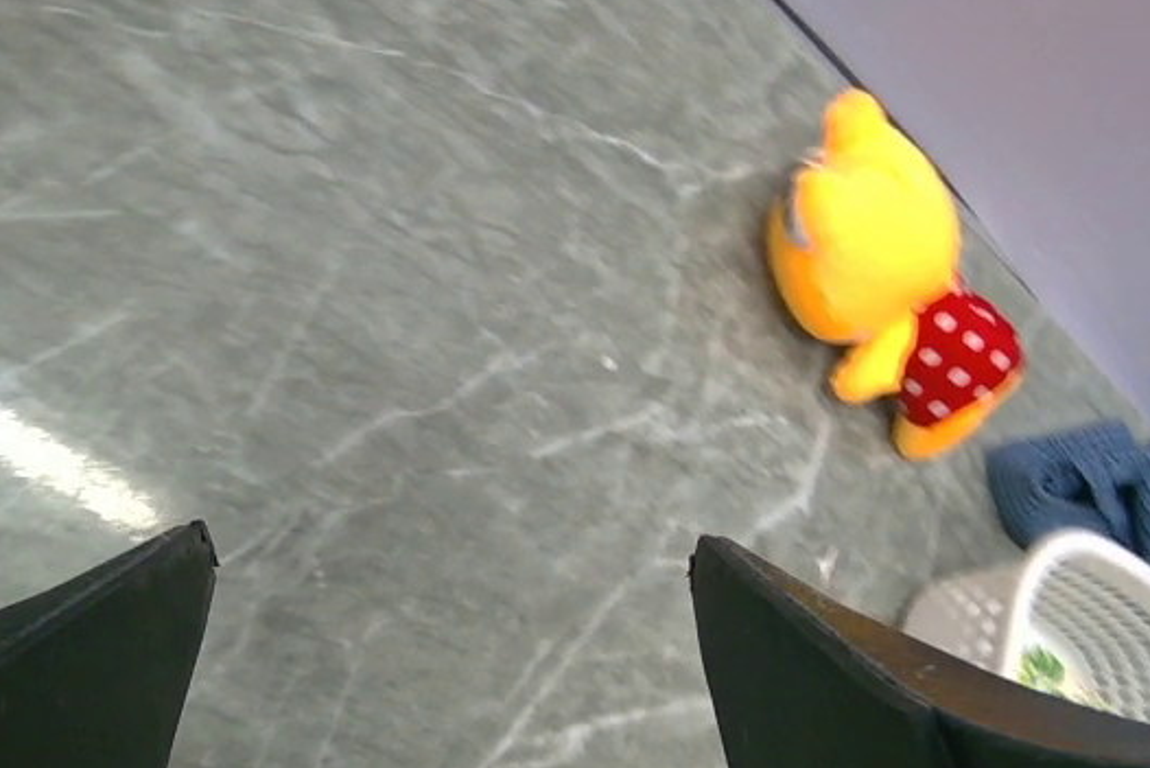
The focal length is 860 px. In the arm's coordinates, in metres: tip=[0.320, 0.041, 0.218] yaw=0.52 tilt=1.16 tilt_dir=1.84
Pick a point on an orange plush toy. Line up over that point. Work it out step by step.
Orange plush toy: at (864, 226)
Where the gripper would land: (208, 594)
Error right in the image: about 0.286 m
Error up in the image: about 0.186 m
Image right, in the arm's axes = (cos(yaw), sin(yaw)) = (cos(0.52), sin(0.52)) = (0.868, 0.497)
Image up, in the arm's axes = (-sin(yaw), cos(yaw)) = (-0.497, 0.868)
Move = error right * image right + error up * image up = 0.286 * (0.868, 0.497) + 0.186 * (-0.497, 0.868) = (0.156, 0.304) m
Goal = tip + move = (0.320, 0.041) + (0.156, 0.304) = (0.476, 0.345) m
Length of the move = sqrt(0.156^2 + 0.304^2) = 0.342 m
Lined up to begin with (within 0.02 m)? 0.342 >= 0.02, so no
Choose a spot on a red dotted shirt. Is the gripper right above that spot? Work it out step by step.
Red dotted shirt: at (965, 351)
Where the gripper would land: (208, 594)
Error right in the image: about 0.371 m
Error up in the image: about 0.138 m
Image right, in the arm's axes = (cos(yaw), sin(yaw)) = (cos(0.52), sin(0.52)) = (0.868, 0.497)
Image up, in the arm's axes = (-sin(yaw), cos(yaw)) = (-0.497, 0.868)
Move = error right * image right + error up * image up = 0.371 * (0.868, 0.497) + 0.138 * (-0.497, 0.868) = (0.253, 0.304) m
Goal = tip + move = (0.320, 0.041) + (0.253, 0.304) = (0.573, 0.345) m
Length of the move = sqrt(0.253^2 + 0.304^2) = 0.396 m
Lined up (within 0.02 m)? 0.396 >= 0.02, so no
